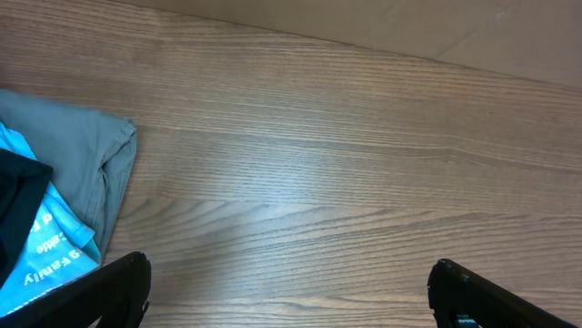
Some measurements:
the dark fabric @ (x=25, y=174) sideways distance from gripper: 21.5 cm left
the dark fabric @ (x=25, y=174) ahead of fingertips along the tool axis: 13.7 cm
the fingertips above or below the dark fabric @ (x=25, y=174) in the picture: below
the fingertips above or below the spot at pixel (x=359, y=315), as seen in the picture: above
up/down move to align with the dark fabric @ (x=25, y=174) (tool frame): 3.9 cm down
